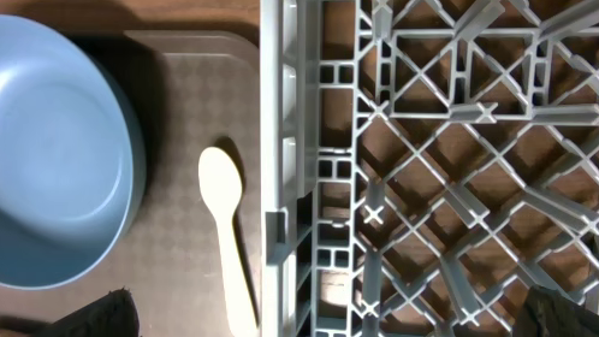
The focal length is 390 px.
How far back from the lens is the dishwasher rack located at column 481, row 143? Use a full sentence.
In camera coordinates, the dishwasher rack located at column 481, row 143 has a depth of 255 mm.
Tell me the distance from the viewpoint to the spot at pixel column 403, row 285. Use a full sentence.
Relative to the camera, the spot at pixel column 403, row 285 sits at a depth of 282 mm.
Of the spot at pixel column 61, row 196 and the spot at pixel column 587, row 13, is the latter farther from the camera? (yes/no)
no
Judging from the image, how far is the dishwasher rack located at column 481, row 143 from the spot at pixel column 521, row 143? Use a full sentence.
The straight-line distance between the dishwasher rack located at column 481, row 143 and the spot at pixel column 521, row 143 is 33 mm.
